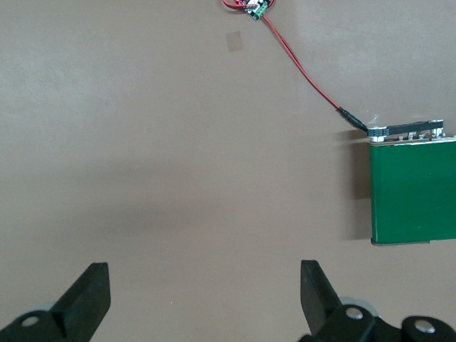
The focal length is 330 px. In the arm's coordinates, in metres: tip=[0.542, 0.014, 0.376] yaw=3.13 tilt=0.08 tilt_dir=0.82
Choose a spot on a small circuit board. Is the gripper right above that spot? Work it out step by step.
Small circuit board: pixel (251, 1)
Spot straight below the gripper: (233, 149)
Offset right in the image ≈ 0.030 m
Offset up in the image ≈ 0.234 m
Image right, in the arm's axes = (cos(yaw), sin(yaw)) = (cos(3.13), sin(3.13)) = (-1.000, 0.012)
Image up, in the arm's axes = (-sin(yaw), cos(yaw)) = (-0.012, -1.000)
Move = offset right * image right + offset up * image up = 0.030 * (-1.000, 0.012) + 0.234 * (-0.012, -1.000) = (-0.033, -0.234) m
New position = tip + move = (0.542, 0.014) + (-0.033, -0.234) = (0.509, -0.220) m
Distance to move = sqrt((-0.033)^2 + (-0.234)^2) = 0.236 m
Lined up (within 0.02 m)? 0.236 >= 0.02, so no
